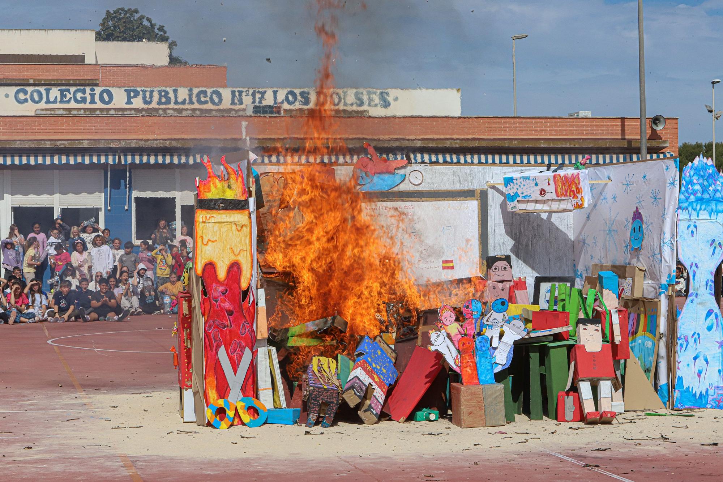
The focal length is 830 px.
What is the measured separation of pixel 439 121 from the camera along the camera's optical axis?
93.7ft

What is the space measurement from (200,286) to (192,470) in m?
2.62

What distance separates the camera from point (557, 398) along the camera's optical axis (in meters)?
9.84

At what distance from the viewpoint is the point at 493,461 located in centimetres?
777

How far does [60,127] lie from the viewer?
25688 millimetres

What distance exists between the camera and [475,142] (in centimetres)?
2695

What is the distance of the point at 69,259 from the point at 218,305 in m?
15.3

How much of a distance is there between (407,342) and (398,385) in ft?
2.23

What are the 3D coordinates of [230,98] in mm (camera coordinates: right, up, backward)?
(-4881, 5305, -30984)

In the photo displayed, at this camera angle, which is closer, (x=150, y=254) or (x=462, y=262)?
(x=462, y=262)

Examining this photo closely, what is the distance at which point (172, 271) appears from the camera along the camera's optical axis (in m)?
23.8

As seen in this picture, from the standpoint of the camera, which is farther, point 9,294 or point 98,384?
point 9,294

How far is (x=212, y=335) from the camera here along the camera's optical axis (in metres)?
9.45

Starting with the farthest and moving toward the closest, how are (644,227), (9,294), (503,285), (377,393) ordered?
(9,294) > (503,285) > (644,227) > (377,393)

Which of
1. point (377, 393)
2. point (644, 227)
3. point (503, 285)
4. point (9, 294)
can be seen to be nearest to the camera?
point (377, 393)

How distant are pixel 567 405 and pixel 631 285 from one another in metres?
2.28

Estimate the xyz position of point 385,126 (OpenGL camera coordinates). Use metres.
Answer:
(0.82, 3.83, -27.80)

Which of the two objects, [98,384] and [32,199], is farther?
[32,199]

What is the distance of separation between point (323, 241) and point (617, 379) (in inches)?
158

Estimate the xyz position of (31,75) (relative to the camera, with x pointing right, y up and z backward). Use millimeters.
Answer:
(-15008, 7533, -37844)

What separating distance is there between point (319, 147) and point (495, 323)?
13.7ft

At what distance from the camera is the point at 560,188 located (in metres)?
13.2

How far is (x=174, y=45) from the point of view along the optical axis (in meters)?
44.7
